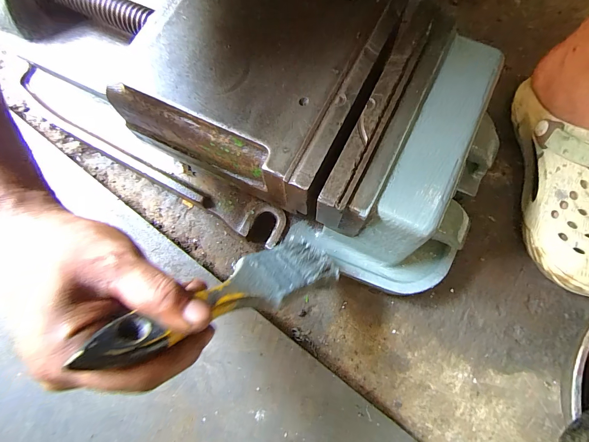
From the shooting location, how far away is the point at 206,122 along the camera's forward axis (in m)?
0.229

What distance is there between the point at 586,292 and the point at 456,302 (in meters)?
0.110

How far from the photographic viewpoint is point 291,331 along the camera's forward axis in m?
0.309

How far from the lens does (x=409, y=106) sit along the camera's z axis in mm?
224

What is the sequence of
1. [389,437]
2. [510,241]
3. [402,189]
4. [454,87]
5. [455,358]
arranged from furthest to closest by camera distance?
[510,241] > [455,358] > [389,437] > [454,87] > [402,189]

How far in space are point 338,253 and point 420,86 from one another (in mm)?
168

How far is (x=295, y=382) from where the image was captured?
0.285 m

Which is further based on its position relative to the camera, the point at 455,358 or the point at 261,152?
the point at 455,358

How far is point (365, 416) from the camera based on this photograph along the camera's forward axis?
0.277 metres

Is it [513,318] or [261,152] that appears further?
[513,318]

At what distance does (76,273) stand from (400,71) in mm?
252

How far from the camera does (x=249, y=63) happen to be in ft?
0.785

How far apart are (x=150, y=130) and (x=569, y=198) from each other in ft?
1.332

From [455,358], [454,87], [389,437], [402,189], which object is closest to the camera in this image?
[402,189]

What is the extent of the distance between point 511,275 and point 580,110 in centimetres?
17.2

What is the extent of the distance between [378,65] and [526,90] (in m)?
0.243

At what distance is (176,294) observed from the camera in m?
0.146

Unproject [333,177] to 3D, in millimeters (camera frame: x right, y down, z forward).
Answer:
(27, -30, 205)

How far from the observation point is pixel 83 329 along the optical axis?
0.134m

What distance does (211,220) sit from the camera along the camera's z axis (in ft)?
1.137

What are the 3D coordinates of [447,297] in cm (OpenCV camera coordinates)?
(16.4, 8.2, 31.5)

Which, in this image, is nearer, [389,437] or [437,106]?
[437,106]

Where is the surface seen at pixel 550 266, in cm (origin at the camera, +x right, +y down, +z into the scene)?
(25.4, 4.5, 29.1)
